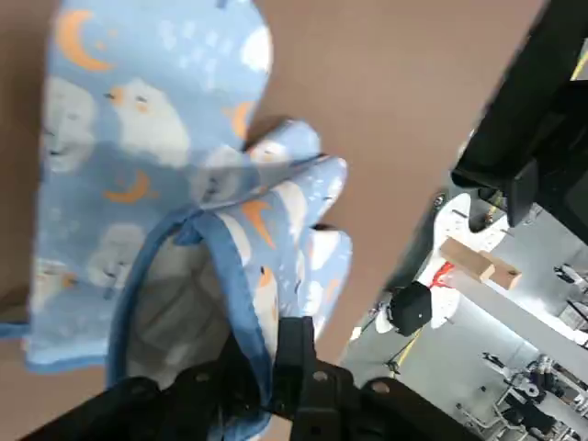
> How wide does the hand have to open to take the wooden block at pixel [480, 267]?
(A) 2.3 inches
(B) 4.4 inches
B
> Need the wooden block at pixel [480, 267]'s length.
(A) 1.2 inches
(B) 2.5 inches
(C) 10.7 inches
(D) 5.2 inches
C
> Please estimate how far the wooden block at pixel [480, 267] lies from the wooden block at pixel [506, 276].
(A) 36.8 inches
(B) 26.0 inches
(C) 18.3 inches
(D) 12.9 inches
D
